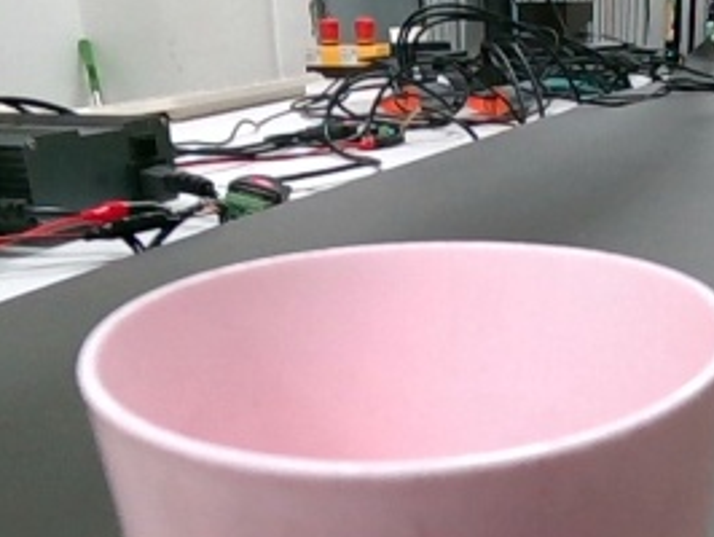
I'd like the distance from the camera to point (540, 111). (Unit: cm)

118.7

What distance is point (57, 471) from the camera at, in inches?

11.5

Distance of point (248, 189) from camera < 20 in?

No

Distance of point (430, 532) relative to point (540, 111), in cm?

113.7

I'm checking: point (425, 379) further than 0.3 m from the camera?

No

